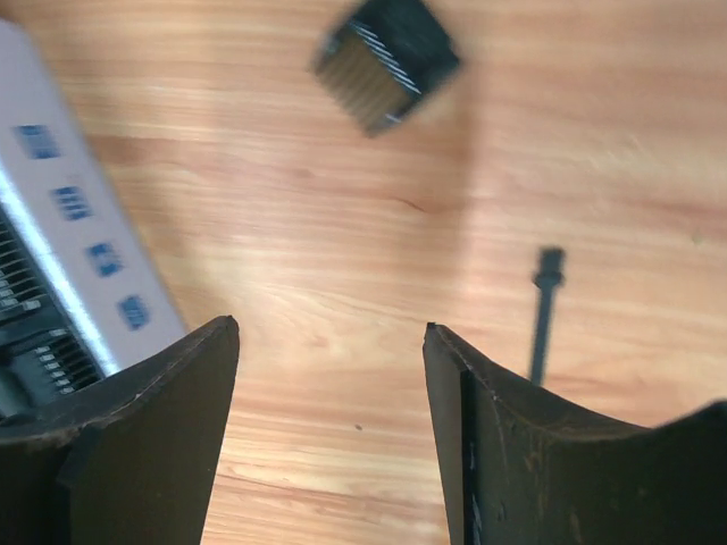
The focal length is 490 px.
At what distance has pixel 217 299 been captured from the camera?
262 mm

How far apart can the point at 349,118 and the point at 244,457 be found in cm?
20.9

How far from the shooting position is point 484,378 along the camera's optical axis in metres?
0.10

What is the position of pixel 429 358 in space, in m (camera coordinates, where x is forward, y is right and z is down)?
(0.136, 0.018, 0.024)

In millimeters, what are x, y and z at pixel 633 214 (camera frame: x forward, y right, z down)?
(221, 121, -26)

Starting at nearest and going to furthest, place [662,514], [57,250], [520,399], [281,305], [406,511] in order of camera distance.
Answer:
[662,514] → [520,399] → [57,250] → [281,305] → [406,511]

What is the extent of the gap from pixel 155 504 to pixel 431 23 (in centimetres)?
19.2

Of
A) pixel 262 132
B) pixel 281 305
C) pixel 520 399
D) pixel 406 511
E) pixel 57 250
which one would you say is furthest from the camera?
pixel 406 511

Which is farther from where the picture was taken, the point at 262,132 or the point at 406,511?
the point at 406,511

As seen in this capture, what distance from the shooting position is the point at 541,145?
0.710 feet

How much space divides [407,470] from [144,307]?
17.2 centimetres

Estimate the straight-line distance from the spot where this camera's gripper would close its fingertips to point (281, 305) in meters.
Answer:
0.12

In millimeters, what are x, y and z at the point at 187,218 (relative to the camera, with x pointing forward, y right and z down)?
(249, -91, -28)

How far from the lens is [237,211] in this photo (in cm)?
24.4

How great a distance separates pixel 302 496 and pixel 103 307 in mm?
169

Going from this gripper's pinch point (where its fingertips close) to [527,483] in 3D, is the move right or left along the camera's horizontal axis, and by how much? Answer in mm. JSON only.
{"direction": "right", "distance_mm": 32}

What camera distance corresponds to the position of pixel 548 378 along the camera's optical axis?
0.25 meters

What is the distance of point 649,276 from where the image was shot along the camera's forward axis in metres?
0.23

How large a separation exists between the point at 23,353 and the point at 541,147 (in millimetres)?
265

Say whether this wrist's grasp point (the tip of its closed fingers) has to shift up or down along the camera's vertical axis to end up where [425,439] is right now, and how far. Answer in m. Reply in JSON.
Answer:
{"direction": "down", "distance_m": 0.077}

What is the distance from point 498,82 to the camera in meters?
0.21

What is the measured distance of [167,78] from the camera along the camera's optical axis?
0.23 m

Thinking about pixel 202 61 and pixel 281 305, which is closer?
pixel 202 61

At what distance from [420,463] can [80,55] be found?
10.98 inches

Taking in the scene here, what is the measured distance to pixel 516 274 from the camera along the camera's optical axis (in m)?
0.24

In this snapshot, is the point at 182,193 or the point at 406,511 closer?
the point at 182,193

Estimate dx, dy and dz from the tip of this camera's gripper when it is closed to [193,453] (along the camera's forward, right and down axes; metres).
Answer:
(-0.042, -0.027, 0.023)
